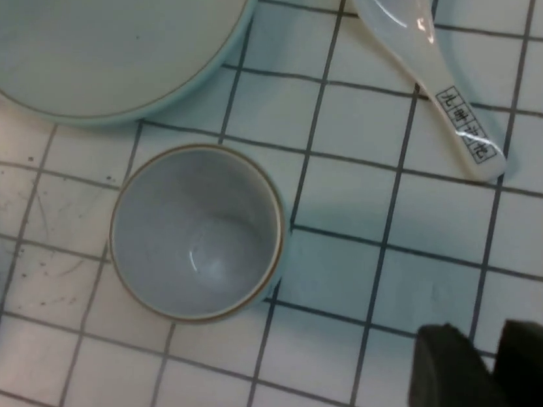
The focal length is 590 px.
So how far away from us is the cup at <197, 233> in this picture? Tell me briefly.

Roughly 31.0 centimetres from the viewpoint.

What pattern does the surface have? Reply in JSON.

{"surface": "white tiles", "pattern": "grid of dark lines"}

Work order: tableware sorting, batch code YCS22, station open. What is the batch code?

YCS22

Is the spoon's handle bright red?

No, the spoon's handle is white with dark markings.

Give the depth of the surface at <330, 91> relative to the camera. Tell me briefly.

31.9 centimetres, roughly.

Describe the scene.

A round, pale cup or small bowl sits empty on a white tiled surface with dark grout lines. A larger pale dish is partly visible at the top left, and a white spoon with dark characters on its handle lies at the top right. Dark gripper tips show at the bottom right corner.

